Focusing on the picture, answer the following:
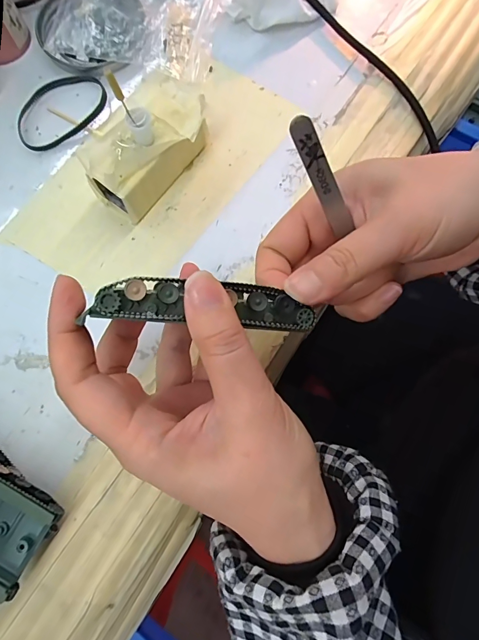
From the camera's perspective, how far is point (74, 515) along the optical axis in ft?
0.660

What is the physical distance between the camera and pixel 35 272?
0.790 feet

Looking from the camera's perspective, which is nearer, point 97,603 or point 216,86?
point 97,603

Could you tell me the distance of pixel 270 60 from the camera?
0.279 m

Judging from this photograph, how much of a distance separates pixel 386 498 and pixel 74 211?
25.0cm

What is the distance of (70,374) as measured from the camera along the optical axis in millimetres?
144

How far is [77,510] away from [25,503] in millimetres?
31

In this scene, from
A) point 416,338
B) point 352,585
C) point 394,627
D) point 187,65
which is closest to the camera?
point 352,585

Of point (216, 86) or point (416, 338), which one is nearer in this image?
point (216, 86)

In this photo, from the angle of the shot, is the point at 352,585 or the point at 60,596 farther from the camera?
the point at 60,596

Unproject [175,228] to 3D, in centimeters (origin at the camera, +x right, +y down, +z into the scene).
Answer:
(-4.2, -6.1, 24.8)

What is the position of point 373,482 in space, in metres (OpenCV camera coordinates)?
(0.063, 0.077, 0.176)

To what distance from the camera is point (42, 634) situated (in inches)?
7.47

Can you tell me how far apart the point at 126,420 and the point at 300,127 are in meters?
0.134

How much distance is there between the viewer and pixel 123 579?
0.644 feet

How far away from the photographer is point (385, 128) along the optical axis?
0.263m

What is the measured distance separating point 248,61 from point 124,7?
0.331ft

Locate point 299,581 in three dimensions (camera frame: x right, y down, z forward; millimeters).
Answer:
(24, 104, 148)

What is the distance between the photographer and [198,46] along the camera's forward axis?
273 mm

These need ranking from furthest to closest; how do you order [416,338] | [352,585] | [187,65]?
[416,338]
[187,65]
[352,585]

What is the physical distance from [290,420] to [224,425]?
2.6 centimetres

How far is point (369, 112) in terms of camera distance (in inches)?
10.44

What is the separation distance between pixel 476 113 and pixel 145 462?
1.806 ft
